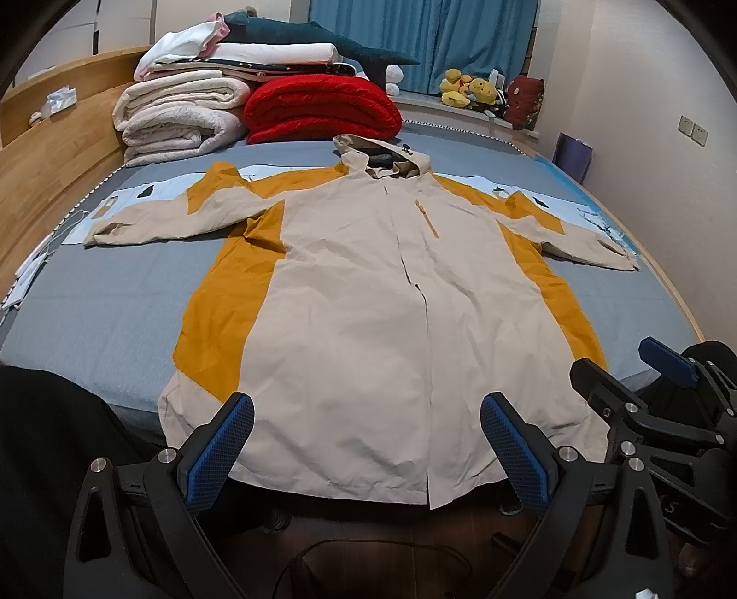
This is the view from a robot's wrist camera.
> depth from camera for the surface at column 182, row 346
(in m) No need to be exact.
I'd estimate 0.27m.
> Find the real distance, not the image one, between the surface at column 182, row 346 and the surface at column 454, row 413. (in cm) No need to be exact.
Approximately 30cm.
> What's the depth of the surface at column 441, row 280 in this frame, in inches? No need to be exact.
16in.
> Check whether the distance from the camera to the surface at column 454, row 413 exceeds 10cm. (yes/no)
Yes
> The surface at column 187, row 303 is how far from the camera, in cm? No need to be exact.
35cm from the camera.
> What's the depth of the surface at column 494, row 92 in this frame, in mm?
1091mm from the camera.
